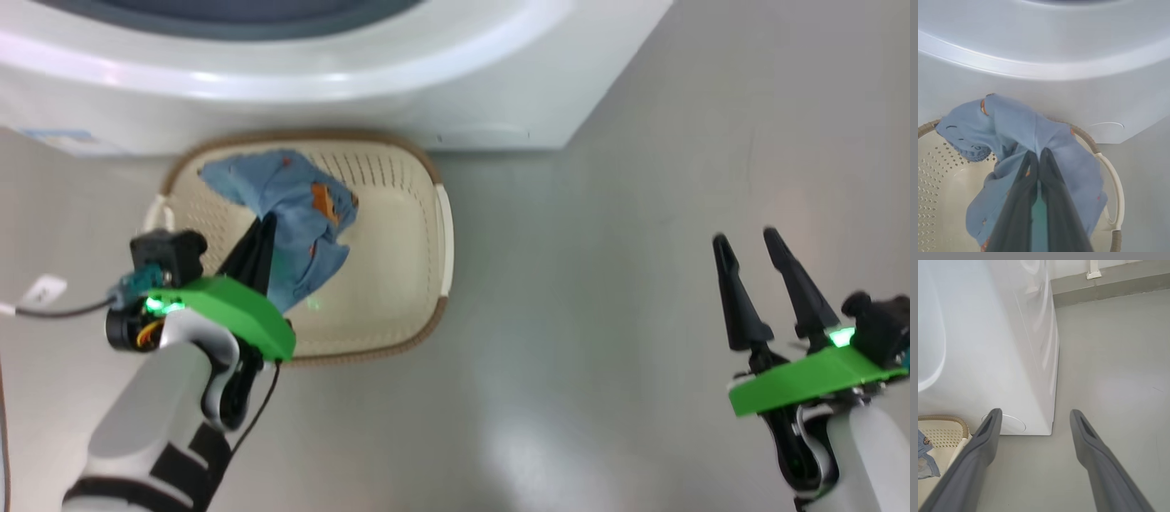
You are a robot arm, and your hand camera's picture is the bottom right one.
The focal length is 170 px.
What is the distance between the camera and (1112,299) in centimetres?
84.8

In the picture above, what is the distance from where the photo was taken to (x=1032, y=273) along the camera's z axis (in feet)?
1.01

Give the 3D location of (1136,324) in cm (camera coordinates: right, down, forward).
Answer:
(35.3, -23.4, 67.4)

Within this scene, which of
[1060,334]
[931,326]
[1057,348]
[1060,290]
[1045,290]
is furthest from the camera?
[1060,290]

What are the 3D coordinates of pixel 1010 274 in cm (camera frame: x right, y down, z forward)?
(-4.1, -14.0, 21.0)

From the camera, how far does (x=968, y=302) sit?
184 mm

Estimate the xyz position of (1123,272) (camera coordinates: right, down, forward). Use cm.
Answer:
(39.1, -55.3, 84.5)

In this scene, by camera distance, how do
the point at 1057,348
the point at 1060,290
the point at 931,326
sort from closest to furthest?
1. the point at 931,326
2. the point at 1057,348
3. the point at 1060,290

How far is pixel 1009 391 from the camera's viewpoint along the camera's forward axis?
296 mm

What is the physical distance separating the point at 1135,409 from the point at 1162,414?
0.188 feet

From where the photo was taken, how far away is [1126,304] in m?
0.79

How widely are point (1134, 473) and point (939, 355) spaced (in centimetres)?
41.7

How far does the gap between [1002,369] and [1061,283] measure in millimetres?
844

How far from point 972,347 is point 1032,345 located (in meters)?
0.10

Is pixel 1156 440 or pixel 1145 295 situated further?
pixel 1145 295

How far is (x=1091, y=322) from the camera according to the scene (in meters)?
0.75

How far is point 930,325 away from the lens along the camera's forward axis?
22.9 cm

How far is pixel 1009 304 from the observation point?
0.20 meters

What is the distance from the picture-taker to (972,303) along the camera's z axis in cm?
18.6

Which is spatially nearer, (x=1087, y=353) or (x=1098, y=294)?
(x=1087, y=353)

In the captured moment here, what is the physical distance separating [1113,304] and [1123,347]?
328 millimetres

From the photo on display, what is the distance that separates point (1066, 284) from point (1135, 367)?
603mm

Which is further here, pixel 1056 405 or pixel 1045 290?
pixel 1056 405
